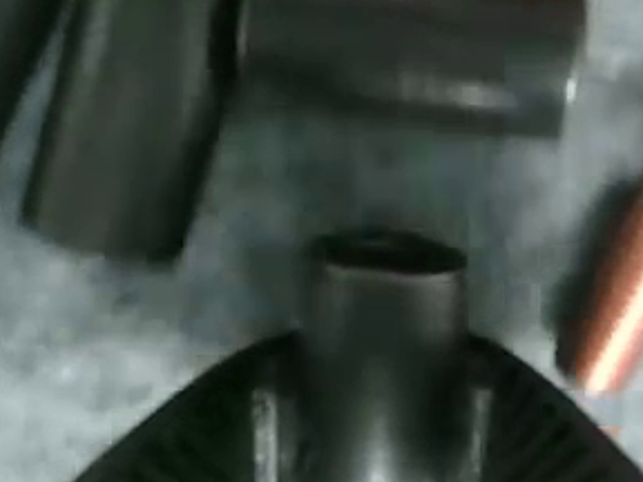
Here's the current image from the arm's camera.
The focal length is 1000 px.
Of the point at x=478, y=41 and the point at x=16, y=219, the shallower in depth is the point at x=478, y=41.
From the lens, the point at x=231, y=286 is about twelve centimetres away.
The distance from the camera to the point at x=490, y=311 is twelve centimetres.
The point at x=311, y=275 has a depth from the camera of eleven centimetres.
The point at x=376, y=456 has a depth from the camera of eleven centimetres.
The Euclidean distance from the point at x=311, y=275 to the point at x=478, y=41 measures three centimetres.
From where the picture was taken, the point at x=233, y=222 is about twelve centimetres away.
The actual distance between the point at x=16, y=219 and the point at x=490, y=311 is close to six centimetres.
